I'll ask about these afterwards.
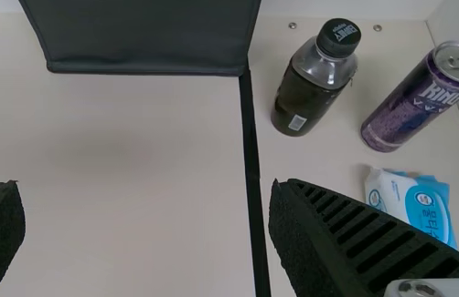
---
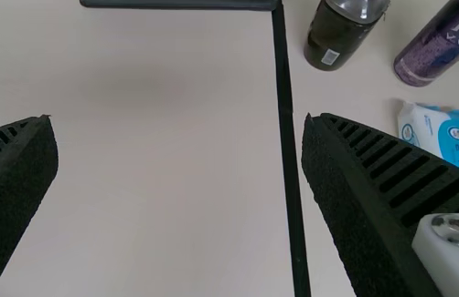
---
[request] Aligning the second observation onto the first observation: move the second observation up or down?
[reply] down
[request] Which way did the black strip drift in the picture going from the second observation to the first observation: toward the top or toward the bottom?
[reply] toward the bottom
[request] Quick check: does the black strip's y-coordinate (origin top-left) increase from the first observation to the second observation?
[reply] no
